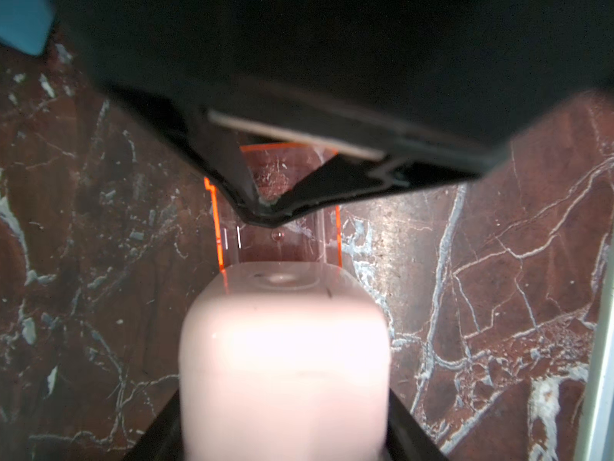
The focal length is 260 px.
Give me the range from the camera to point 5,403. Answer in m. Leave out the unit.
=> 0.123
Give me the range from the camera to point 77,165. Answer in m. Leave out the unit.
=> 0.122
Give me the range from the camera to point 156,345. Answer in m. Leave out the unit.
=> 0.132
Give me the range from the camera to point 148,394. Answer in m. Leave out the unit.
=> 0.133
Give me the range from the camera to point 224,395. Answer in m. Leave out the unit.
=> 0.057
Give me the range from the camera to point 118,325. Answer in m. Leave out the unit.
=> 0.129
